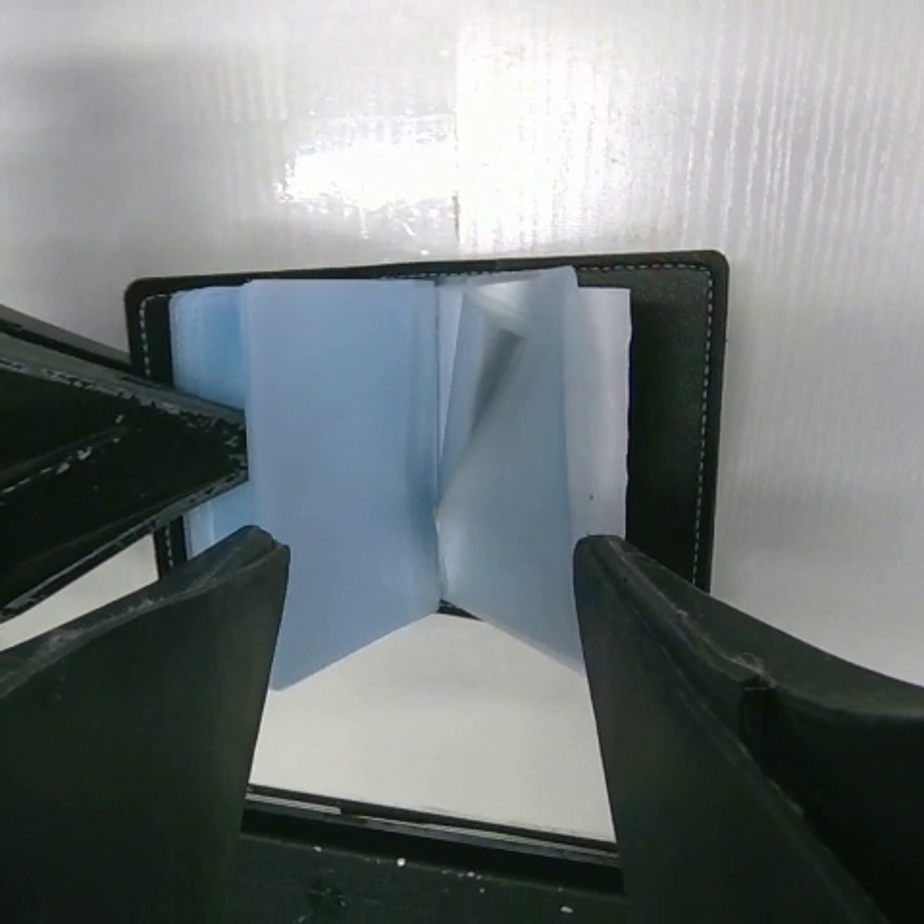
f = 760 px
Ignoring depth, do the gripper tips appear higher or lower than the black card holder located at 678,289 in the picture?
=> Lower.
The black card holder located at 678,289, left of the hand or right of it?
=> Right.
